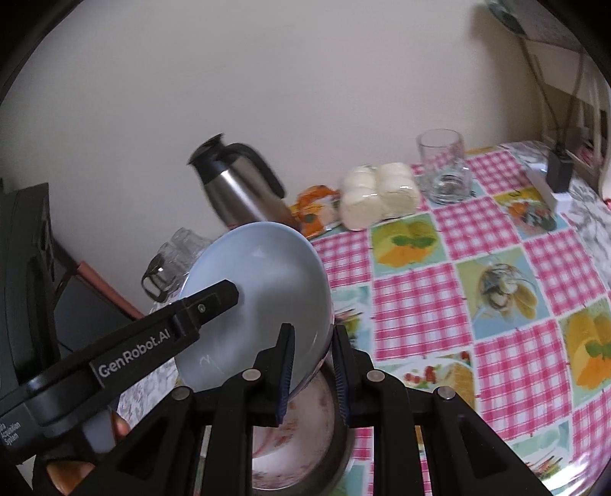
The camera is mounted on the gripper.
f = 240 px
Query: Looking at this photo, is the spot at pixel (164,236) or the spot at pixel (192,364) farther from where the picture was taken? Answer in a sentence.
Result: Of the spot at pixel (164,236) and the spot at pixel (192,364), the one with the larger depth is the spot at pixel (164,236).
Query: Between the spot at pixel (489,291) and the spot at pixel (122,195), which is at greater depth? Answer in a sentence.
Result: Of the spot at pixel (489,291) and the spot at pixel (122,195), the camera is farther from the spot at pixel (122,195).
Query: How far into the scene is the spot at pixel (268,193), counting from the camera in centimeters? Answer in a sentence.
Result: The camera is separated from the spot at pixel (268,193) by 43.0 cm.
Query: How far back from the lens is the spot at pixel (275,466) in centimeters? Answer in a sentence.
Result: The z-distance from the camera to the spot at pixel (275,466) is 19.4 cm.
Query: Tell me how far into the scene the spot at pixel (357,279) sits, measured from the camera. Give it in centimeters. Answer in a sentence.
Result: The picture puts the spot at pixel (357,279) at a depth of 35.7 cm.
